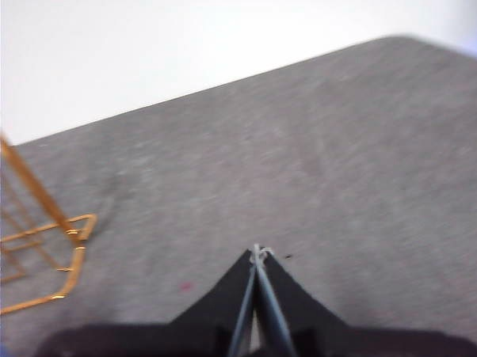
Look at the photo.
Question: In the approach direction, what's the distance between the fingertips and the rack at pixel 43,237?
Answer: 0.249 meters

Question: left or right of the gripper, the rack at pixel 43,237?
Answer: left

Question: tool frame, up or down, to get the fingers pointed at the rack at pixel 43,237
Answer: down

